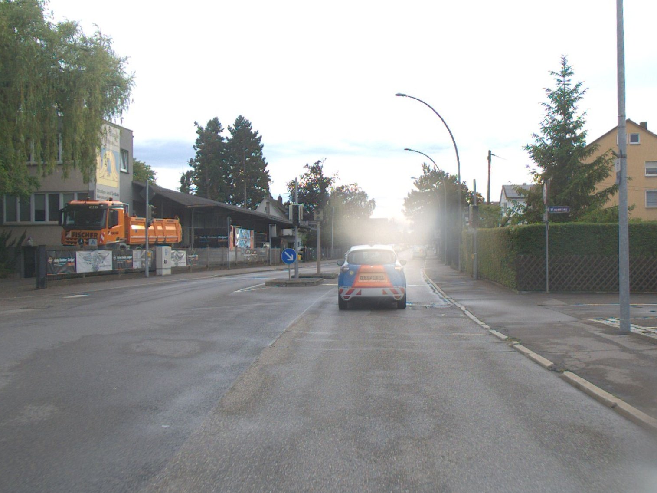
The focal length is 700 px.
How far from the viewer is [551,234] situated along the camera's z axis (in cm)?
2106

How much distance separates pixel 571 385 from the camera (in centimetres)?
770

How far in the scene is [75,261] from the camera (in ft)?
87.2

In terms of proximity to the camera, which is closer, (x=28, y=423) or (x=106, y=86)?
(x=28, y=423)

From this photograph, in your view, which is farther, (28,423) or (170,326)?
(170,326)

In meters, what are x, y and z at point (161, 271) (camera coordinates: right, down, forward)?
(-8.14, 1.14, 34.36)

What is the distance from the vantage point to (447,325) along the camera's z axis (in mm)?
13414

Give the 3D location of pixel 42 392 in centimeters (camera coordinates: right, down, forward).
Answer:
(-293, 142, 727)

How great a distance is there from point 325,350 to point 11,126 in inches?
782

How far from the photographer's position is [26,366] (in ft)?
29.2

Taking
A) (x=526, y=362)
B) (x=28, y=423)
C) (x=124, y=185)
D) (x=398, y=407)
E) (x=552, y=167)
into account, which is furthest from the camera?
(x=124, y=185)

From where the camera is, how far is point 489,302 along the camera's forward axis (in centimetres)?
1789

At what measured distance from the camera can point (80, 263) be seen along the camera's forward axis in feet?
88.7

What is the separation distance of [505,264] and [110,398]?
18.7m

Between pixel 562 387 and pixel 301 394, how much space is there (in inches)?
113

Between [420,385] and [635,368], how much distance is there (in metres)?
2.73

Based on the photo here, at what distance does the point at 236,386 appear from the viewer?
25.1 ft

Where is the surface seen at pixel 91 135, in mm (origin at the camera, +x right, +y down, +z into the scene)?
(-8810, -3935, 26318)

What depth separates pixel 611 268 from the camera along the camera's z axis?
66.0 ft

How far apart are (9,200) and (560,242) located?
104 feet

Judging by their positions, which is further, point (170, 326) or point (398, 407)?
point (170, 326)

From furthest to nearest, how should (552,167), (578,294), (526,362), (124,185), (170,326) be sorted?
1. (124,185)
2. (552,167)
3. (578,294)
4. (170,326)
5. (526,362)

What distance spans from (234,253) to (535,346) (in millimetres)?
42584
